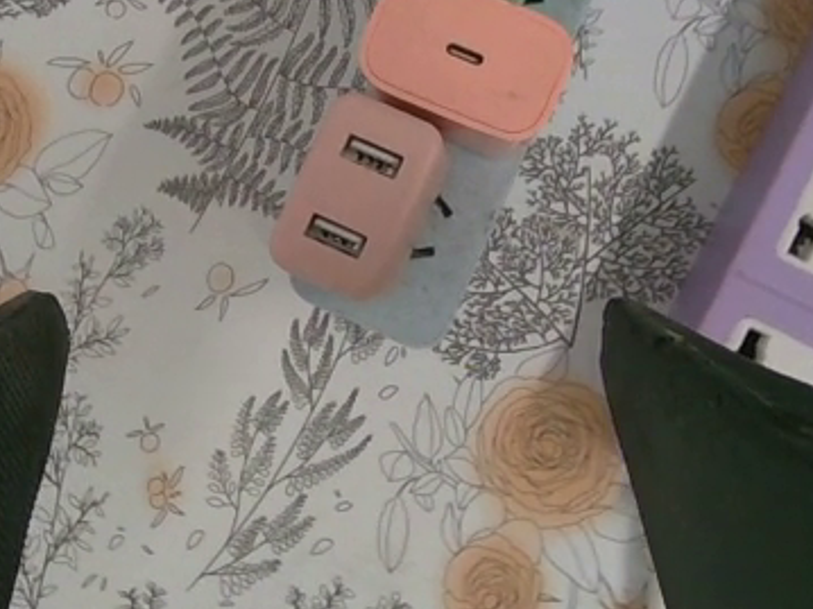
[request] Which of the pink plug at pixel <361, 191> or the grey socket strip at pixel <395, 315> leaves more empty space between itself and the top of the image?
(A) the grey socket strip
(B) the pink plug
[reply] A
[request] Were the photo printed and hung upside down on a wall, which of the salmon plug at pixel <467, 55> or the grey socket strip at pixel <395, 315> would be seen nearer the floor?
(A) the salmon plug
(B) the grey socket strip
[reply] A
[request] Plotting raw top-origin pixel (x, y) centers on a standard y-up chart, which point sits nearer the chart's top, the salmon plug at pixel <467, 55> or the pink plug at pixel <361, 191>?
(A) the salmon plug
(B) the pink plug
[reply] B
